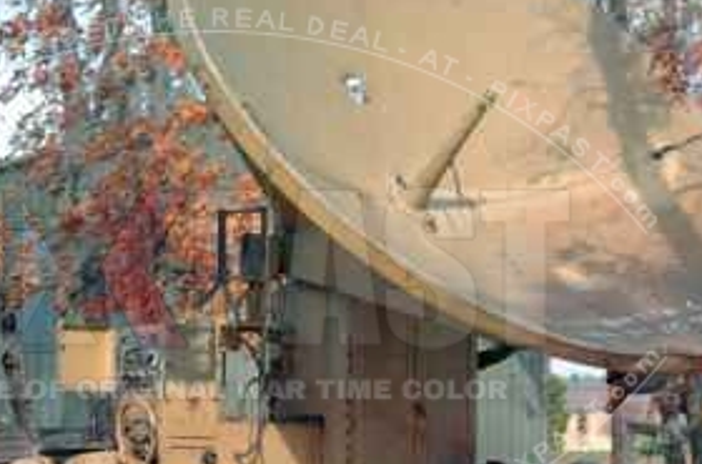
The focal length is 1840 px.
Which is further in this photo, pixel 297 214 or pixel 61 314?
pixel 61 314

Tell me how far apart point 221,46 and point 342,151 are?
98 cm

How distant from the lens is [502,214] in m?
9.95

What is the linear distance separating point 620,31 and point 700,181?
1.17 m

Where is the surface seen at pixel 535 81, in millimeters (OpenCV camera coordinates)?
(1043, -853, 10662)

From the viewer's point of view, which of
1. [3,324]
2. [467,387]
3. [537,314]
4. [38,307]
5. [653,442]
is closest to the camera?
[537,314]

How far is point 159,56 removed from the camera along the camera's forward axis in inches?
683

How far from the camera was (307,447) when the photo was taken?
380 inches

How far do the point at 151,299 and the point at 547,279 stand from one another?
8294 mm

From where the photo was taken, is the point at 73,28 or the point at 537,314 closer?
the point at 537,314

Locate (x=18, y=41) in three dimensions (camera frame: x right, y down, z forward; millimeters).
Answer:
(-3153, -1816, 17418)

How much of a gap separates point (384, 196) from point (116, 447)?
6.49 ft

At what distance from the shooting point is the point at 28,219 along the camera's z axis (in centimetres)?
1841

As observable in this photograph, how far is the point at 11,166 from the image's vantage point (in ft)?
61.8

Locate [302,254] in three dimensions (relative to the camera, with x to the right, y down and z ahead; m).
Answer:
(-0.26, 0.12, 9.73)

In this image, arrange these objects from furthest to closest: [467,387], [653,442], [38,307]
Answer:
[653,442]
[38,307]
[467,387]

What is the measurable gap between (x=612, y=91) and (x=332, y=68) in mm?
1819

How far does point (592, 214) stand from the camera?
33.0ft

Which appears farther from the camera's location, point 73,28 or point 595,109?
point 73,28

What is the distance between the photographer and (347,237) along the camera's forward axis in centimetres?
815

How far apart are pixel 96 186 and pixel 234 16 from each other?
8.70m

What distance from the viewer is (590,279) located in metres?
9.22

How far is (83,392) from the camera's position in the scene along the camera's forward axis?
10.2m
